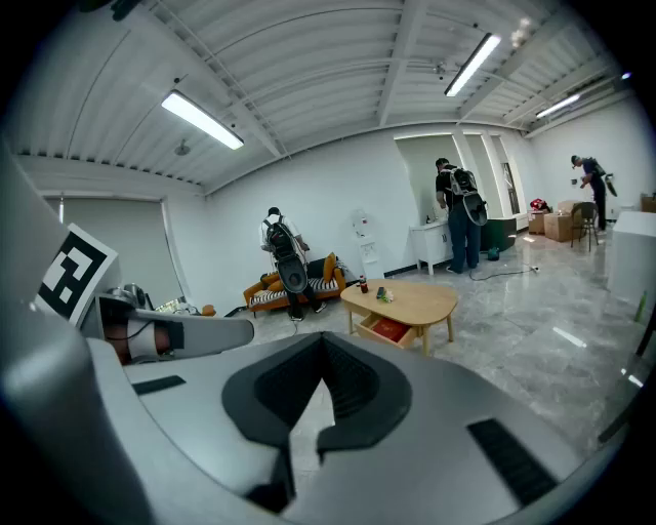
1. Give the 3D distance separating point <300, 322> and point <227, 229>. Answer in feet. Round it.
8 feet.
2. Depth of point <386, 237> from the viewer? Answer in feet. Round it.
9 feet.
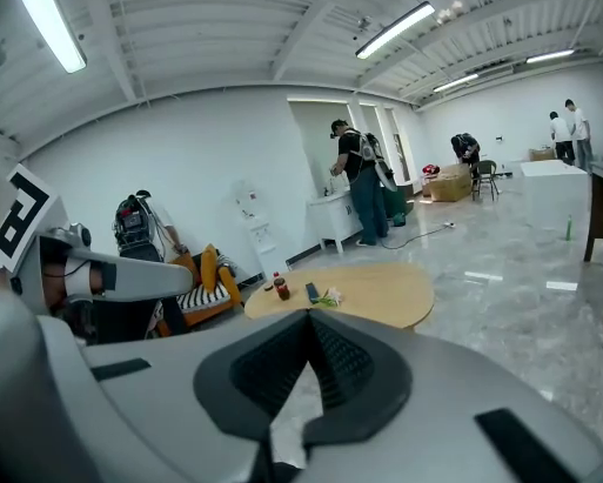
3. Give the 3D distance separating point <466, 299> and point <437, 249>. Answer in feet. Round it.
3 feet.
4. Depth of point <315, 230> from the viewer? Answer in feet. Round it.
9 feet.
